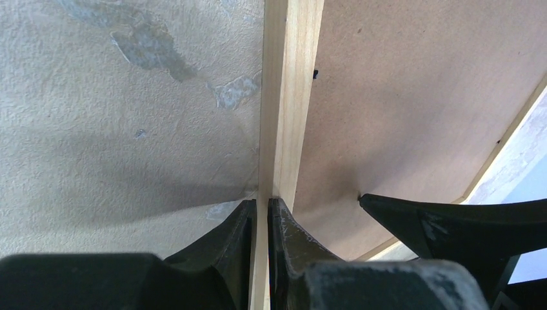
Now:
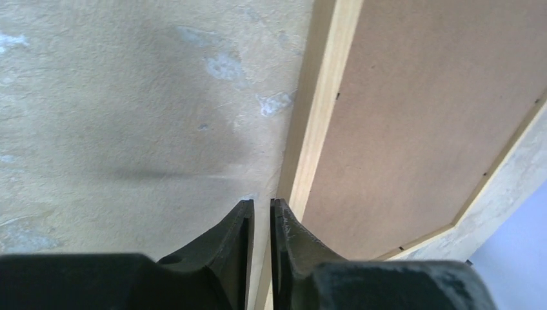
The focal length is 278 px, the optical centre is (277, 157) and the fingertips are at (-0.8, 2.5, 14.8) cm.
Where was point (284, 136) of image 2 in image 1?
[255, 131]
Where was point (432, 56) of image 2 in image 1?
[436, 9]
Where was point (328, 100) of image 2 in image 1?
[302, 81]
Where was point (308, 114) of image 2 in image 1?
[277, 104]
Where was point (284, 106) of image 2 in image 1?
[247, 94]
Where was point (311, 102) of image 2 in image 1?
[279, 88]
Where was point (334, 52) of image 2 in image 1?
[302, 16]
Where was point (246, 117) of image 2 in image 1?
[199, 114]
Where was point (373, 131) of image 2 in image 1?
[367, 111]
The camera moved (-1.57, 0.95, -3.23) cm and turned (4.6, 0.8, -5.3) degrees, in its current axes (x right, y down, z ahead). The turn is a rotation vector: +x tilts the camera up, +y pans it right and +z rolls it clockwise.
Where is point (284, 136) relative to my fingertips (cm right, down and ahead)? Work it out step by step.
Same point in image 1: (255, 131)
Lens distortion: small
Without the rotation = (255, 131) rotated by (-4.6, -0.8, 5.3) degrees = (253, 151)
Shift in x = 253 - 284 = -31 px
Pixels from centre = 253 - 277 = -24 px
Depth = (focal length × move right - pixels from centre × move ahead) / shift = (278 × (-1.57) - (-24) × (-3.23)) / (-31) = (-436.46 - 77.52) / (-31) = -513.98 / (-31) = 16.6 cm
Right of the camera = (x - centre x) × depth / focal length = (284 - 277) × 16.6 / 278 = 0.4 cm
Down from the camera = (y - centre y) × depth / focal length = (136 - 157) × 16.6 / 278 = -1.3 cm
From the fingertips = (right, down, depth) - fingertips = (0.4, -1.3, 16.6) - (-0.8, 2.5, 14.8) = (1.2, -3.8, 1.8) cm
Between the fingers? no
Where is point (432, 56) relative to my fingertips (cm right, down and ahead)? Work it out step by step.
Same point in image 1: (436, 9)
Lens distortion: small
Without the rotation = (436, 9) rotated by (-4.6, -0.8, 5.3) degrees = (437, 52)
Shift in x = 437 - 432 = 5 px, too small to triangulate
Depth ≈ 17.8 cm
Right of the camera ≈ 10.0 cm
Down from the camera ≈ -6.6 cm
From the fingertips = (right, down, depth) - fingertips = (10.0, -6.6, 17.8) - (-0.8, 2.5, 14.8) = (10.8, -9.1, 3.0) cm
Between the fingers? no
